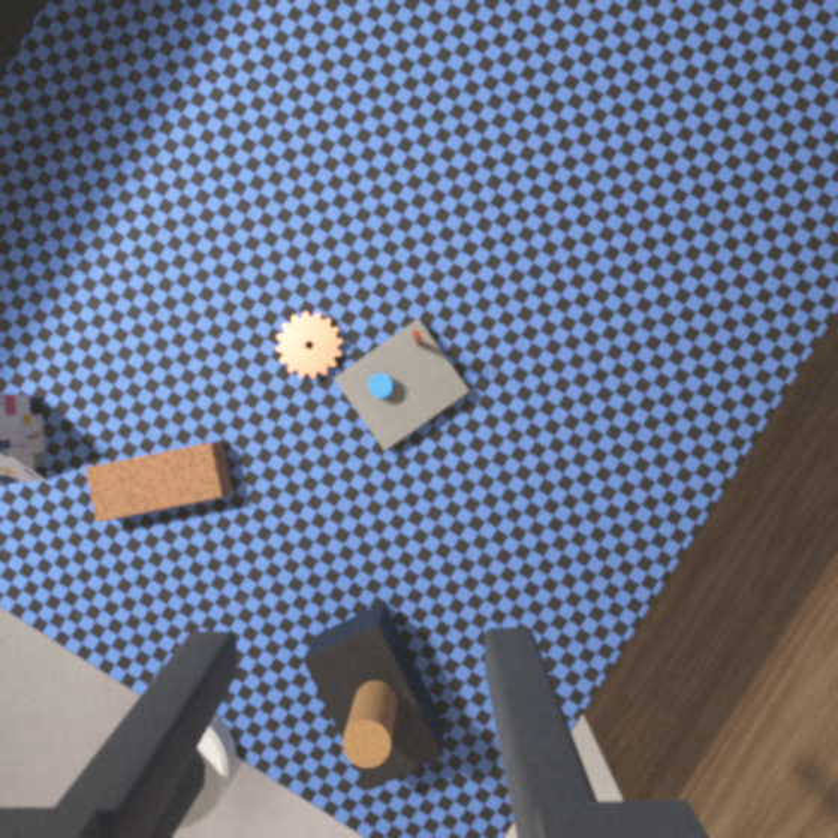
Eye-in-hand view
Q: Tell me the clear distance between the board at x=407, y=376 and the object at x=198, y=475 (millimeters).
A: around 97 mm
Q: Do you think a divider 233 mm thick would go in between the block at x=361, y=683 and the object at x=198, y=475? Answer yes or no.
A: no
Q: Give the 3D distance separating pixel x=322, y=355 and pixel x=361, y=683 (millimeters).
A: around 228 mm
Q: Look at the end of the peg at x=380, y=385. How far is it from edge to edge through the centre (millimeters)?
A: around 17 mm
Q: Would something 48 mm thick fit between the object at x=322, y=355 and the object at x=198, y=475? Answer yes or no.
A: yes
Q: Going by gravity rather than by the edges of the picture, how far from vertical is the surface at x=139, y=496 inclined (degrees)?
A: around 90°
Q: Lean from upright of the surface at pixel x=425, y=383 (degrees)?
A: around 90°
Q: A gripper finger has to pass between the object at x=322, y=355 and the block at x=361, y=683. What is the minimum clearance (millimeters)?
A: around 173 mm
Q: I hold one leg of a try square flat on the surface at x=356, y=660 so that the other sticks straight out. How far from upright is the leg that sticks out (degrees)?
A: around 0°
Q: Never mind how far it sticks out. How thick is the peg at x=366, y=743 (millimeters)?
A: around 28 mm
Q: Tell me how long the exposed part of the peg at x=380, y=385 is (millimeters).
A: around 13 mm
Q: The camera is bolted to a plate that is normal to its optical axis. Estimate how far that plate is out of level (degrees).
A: around 2°
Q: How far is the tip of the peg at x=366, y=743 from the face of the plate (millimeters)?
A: around 53 mm
